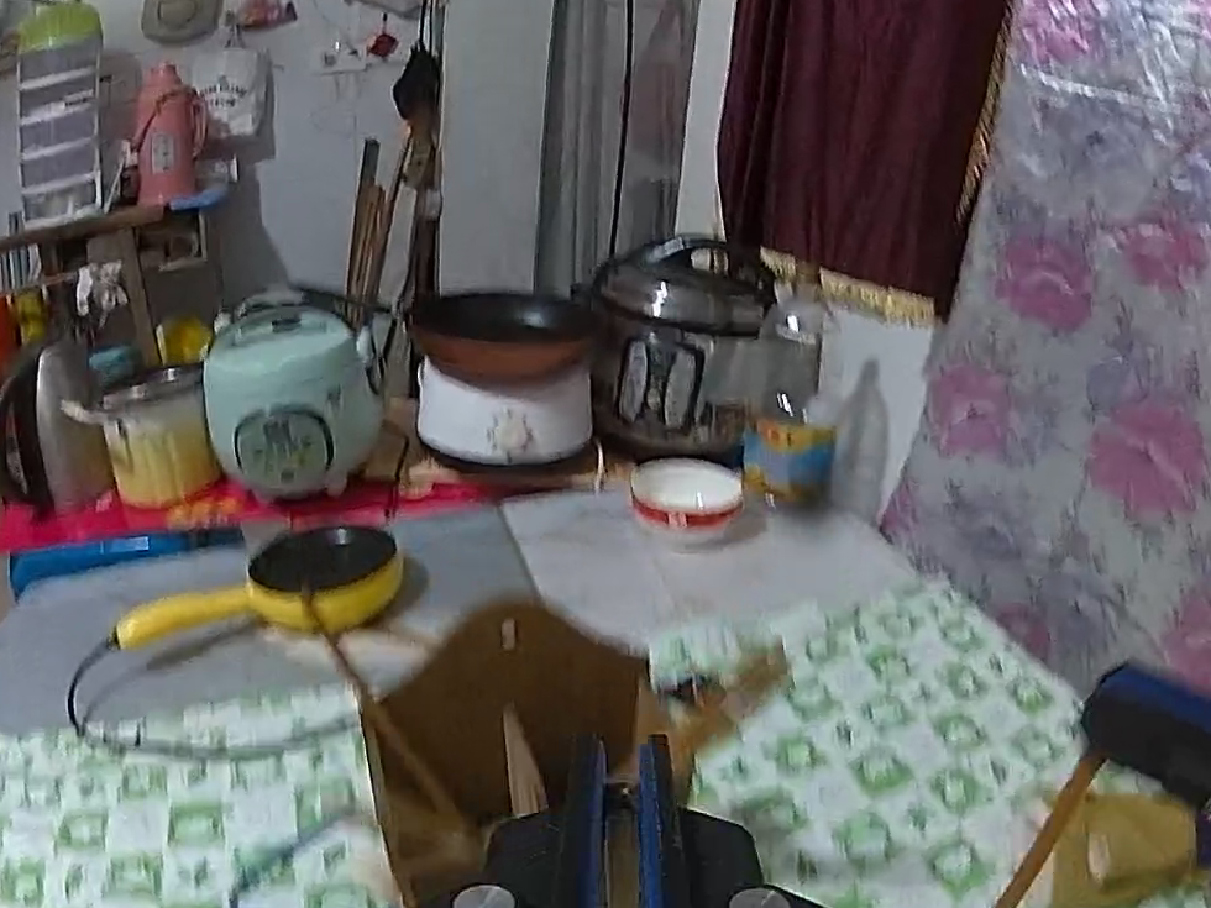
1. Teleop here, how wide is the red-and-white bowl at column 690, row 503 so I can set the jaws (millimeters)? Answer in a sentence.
Width-wise, the red-and-white bowl at column 690, row 503 comes in at 115 mm.
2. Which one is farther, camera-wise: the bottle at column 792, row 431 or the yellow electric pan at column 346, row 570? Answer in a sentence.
In this photo, of the bottle at column 792, row 431 and the yellow electric pan at column 346, row 570, the more distant one is the bottle.
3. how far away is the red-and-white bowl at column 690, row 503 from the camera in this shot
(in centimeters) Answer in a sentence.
The camera is separated from the red-and-white bowl at column 690, row 503 by 79.2 cm.
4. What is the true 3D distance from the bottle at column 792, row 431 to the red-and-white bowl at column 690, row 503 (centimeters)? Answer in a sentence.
The straight-line distance between the bottle at column 792, row 431 and the red-and-white bowl at column 690, row 503 is 14.9 cm.
